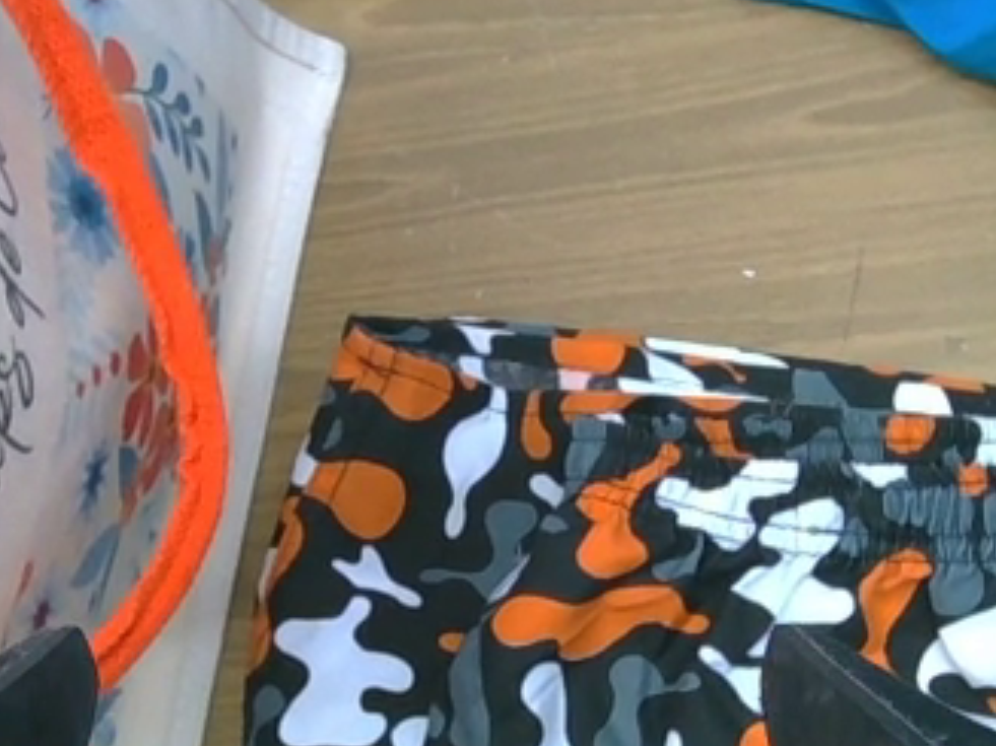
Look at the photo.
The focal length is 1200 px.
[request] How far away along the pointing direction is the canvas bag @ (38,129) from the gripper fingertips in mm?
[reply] 171 millimeters.
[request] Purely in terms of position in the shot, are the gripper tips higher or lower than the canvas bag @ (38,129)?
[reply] Lower.
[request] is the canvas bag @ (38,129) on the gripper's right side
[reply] No.
